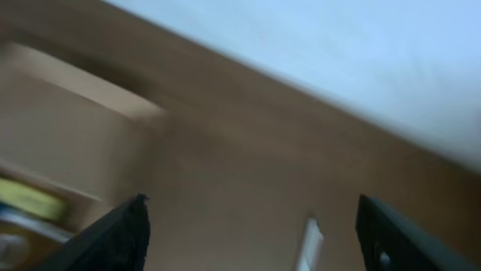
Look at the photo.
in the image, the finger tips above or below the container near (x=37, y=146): Below.
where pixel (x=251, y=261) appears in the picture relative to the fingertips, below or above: Below.
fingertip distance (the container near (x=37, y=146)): 14.1in.
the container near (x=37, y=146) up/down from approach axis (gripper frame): 5.0in down.
